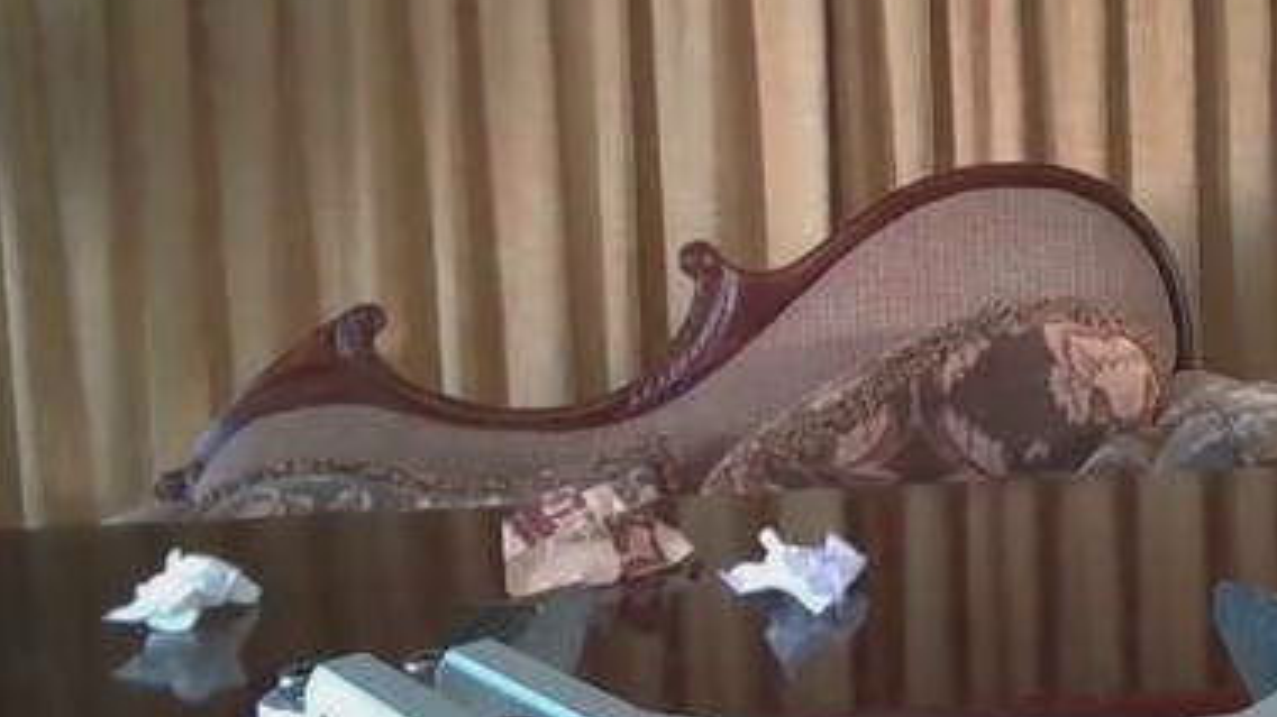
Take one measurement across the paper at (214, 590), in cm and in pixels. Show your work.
Real size ≈ 6.5 cm
Edge pixels: (136, 590), (257, 590)
Size in the image = 257 − 136 = 121 px
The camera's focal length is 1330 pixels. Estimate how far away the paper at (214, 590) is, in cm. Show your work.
Depth = focal length × real size ÷ size in the image = 1330 × 6.5 ÷ 121 = 71.4 cm
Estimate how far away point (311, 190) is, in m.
2.69
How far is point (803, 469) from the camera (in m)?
1.93
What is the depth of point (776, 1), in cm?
268.4
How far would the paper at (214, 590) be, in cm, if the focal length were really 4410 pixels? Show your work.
Depth = focal length × real size ÷ size in the image = 4410 × 6.5 ÷ 121 = 236.9 cm
